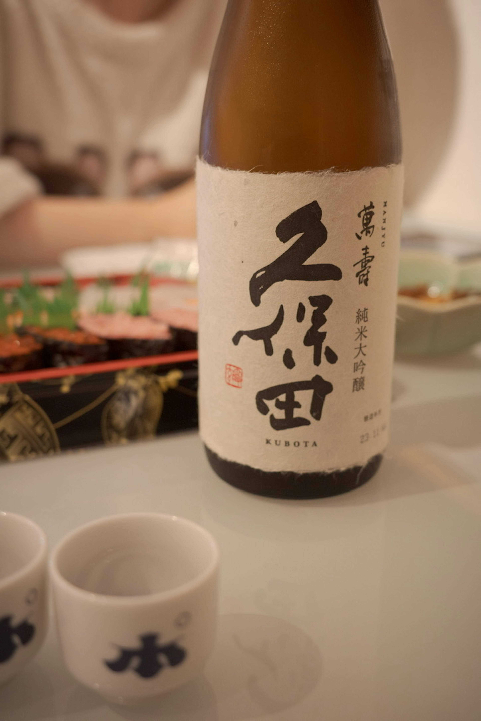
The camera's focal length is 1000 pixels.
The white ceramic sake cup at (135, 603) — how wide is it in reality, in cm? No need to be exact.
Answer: Around 5cm
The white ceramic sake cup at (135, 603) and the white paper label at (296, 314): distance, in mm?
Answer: Around 138mm
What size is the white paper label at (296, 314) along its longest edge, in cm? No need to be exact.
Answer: Around 11cm
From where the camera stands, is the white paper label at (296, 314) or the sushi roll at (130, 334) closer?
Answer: The white paper label
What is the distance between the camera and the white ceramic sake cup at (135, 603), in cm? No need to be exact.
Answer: Around 28cm
